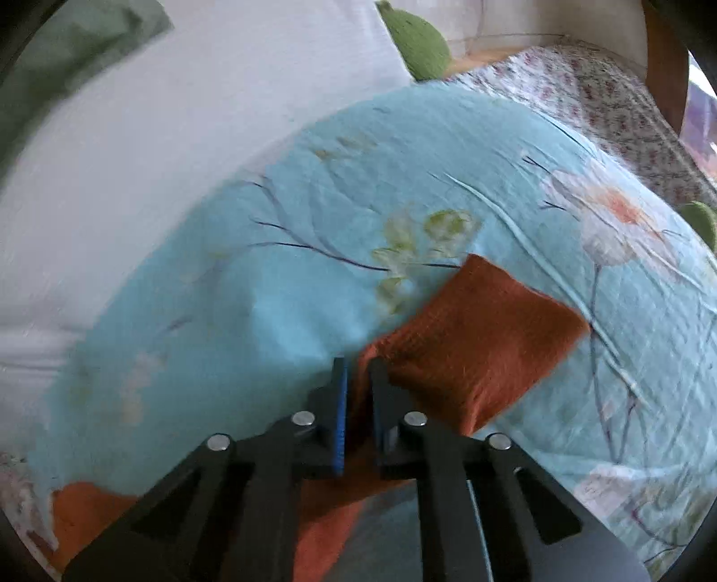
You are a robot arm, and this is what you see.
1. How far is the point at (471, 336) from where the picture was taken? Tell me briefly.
I'd estimate 119 mm.
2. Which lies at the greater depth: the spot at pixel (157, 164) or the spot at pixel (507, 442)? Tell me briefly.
The spot at pixel (157, 164) is further away.
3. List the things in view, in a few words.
Gripper, rust-coloured cloth, blue floral fabric, white fabric, green pompoms
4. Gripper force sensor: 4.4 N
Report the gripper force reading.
4.4 N
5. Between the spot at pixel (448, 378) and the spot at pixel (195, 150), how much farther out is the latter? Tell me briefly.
Something like 128 mm.
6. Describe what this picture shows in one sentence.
A black two-fingered gripper is closed around a piece of rust-coloured cloth in front of light blue fabric printed with flowers and branches.
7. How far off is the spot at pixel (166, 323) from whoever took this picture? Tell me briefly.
196 mm.
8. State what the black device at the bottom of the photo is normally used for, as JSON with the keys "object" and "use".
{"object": "gripper", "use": "grasping and holding objects"}
